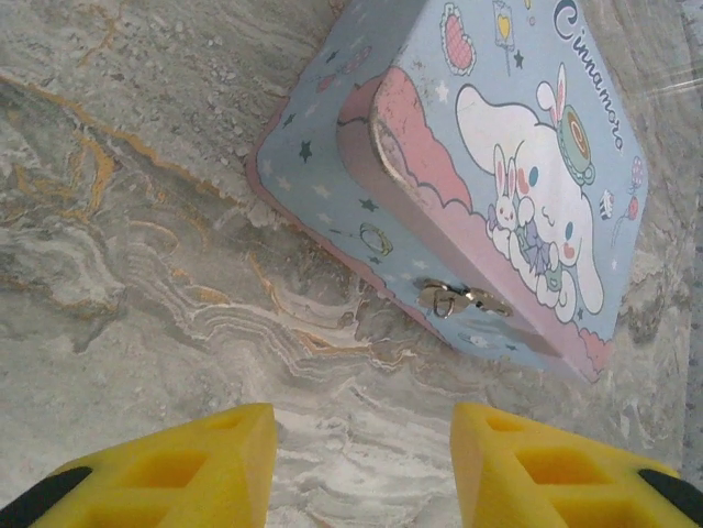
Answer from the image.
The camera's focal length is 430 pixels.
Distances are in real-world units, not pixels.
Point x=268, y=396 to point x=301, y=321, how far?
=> 3.2 cm or so.
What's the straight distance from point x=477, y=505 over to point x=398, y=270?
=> Close to 10.1 cm.
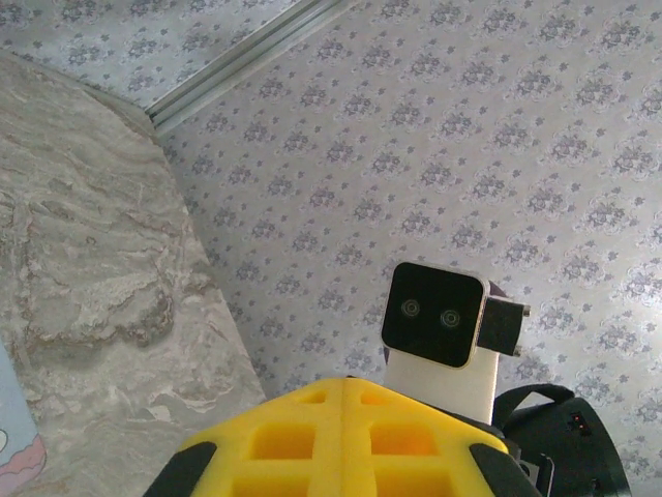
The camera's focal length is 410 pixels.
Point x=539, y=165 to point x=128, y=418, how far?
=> 67.1 cm or so.
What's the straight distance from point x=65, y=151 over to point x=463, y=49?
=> Close to 62.6 cm.
